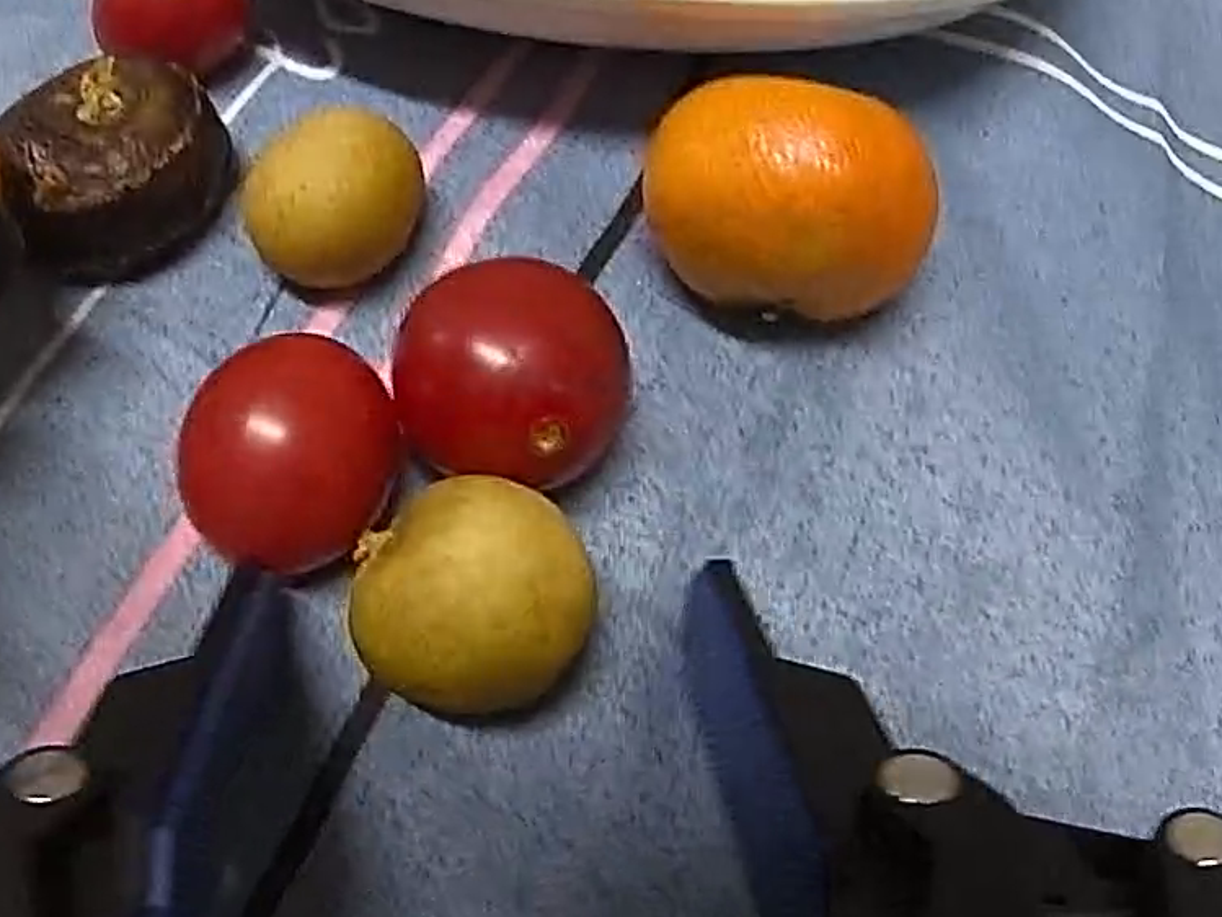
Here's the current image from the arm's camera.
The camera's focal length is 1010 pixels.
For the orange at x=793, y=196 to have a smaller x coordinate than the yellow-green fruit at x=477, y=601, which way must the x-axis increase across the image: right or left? left
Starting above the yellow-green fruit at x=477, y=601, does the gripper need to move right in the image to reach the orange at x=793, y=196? yes
